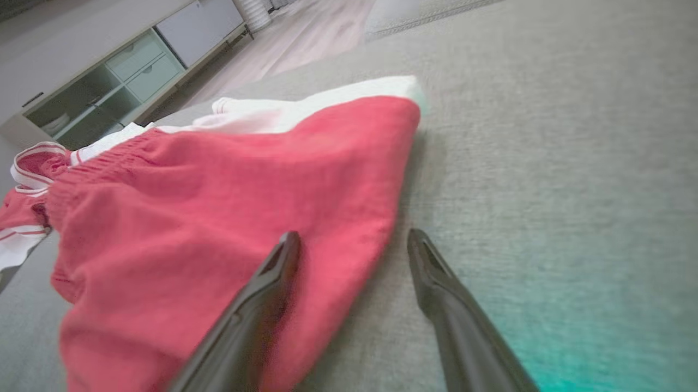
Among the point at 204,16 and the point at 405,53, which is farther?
the point at 204,16

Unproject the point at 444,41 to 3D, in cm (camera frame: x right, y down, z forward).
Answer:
(6.8, -12.7, 19.0)

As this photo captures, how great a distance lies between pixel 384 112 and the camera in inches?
4.12

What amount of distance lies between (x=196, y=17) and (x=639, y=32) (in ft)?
9.03

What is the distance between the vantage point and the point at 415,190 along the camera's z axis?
114 millimetres

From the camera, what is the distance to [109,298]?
0.08m

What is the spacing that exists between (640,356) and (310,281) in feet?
0.30

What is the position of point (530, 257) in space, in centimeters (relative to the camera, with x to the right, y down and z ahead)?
(5.6, 1.2, 8.2)

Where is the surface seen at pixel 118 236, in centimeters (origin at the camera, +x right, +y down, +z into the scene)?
(-8.2, 0.6, 9.3)

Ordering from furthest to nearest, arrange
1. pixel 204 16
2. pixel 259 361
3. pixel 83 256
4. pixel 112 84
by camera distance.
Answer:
1. pixel 204 16
2. pixel 112 84
3. pixel 83 256
4. pixel 259 361

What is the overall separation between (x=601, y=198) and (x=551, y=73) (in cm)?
7.7

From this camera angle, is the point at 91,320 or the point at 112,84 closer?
the point at 91,320

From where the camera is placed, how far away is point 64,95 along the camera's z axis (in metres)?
1.42

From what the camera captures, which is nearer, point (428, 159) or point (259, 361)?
point (259, 361)

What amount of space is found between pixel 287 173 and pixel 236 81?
2.09 metres

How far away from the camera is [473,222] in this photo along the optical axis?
0.10m

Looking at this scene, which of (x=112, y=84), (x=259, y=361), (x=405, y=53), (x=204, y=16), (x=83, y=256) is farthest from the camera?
(x=204, y=16)

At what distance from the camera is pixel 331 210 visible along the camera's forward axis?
0.10 meters

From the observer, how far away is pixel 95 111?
60.75 inches

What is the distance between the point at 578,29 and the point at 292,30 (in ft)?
8.40

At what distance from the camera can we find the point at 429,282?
81 millimetres

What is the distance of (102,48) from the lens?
5.600 ft
